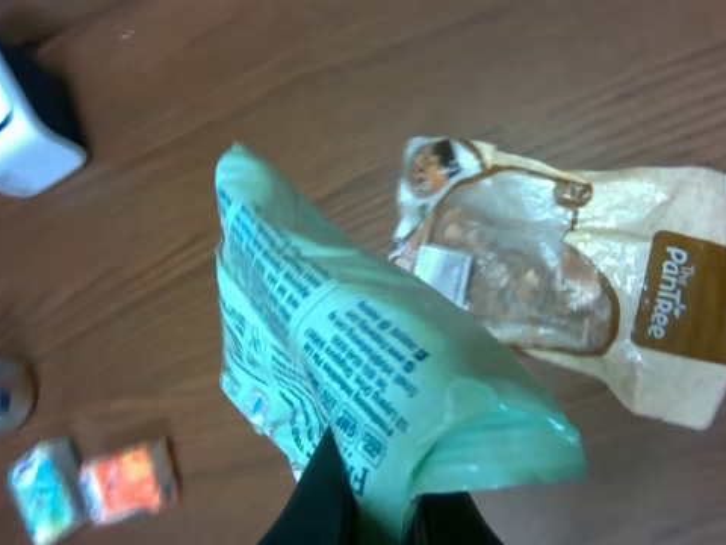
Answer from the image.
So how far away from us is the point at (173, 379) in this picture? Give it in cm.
43
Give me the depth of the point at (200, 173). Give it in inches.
17
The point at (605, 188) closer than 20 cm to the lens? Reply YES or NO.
NO
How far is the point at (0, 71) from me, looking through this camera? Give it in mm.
428
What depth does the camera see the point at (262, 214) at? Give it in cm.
11
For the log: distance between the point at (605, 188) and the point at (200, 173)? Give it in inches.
13
